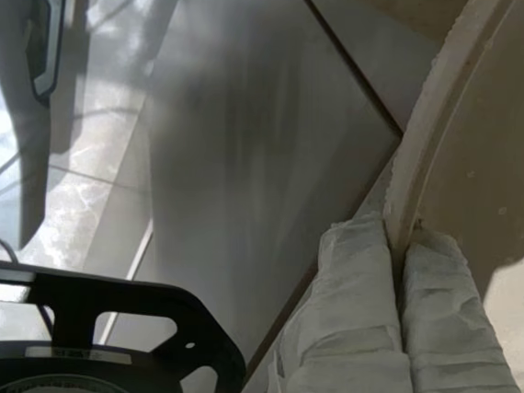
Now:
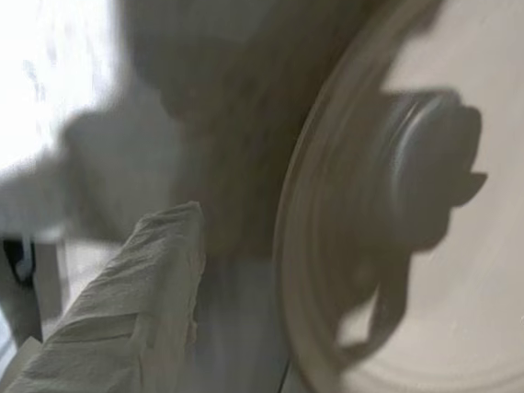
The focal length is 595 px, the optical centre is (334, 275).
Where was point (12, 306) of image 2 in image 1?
[24, 120]
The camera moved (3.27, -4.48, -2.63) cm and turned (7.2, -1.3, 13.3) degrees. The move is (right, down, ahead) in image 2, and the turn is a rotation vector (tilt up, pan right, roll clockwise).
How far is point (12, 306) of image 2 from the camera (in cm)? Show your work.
Match in image 1: (24, 120)
Lens distortion: small
With the camera's turn undone = (24, 120) rotated by (-7.2, 1.3, -13.3) degrees = (28, 269)
Shift in y = 269 − 306 = -37 px
Pixels from centre = 269 − 275 = -6 px
Depth = (focal length × move down − pixels from centre × move ahead) ÷ shift = (595 × (-4.48) − (-6) × (-2.63)) ÷ (-37) = (-2665.6 − 15.78) ÷ (-37) = -2681.38 ÷ (-37) = 72.5 cm
